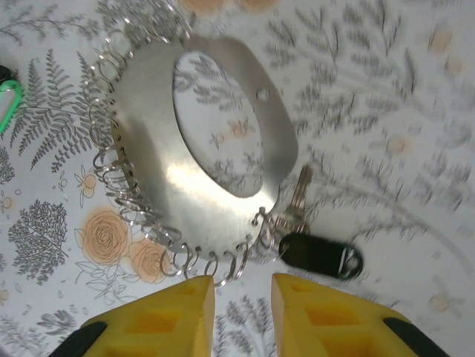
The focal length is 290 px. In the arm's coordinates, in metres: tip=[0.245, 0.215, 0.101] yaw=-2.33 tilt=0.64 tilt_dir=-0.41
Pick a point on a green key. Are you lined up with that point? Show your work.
Green key: at (6, 100)
Spot straight below the gripper: (277, 258)
Offset right in the image ≈ -0.220 m
Offset up in the image ≈ 0.126 m
Image right, in the arm's axes = (cos(yaw), sin(yaw)) = (cos(-2.33), sin(-2.33)) = (-0.688, -0.725)
Image up, in the arm's axes = (-sin(yaw), cos(yaw)) = (0.725, -0.688)
Move = offset right × image right + offset up × image up = -0.220 × (-0.688, -0.725) + 0.126 × (0.725, -0.688) = (0.243, 0.073) m
Goal = tip + move = (0.245, 0.215) + (0.243, 0.073) = (0.488, 0.288) m
Length of the move = √(0.243² + 0.073²) = 0.254 m
Lined up (within 0.02 m)? 0.254 ≥ 0.02, so no
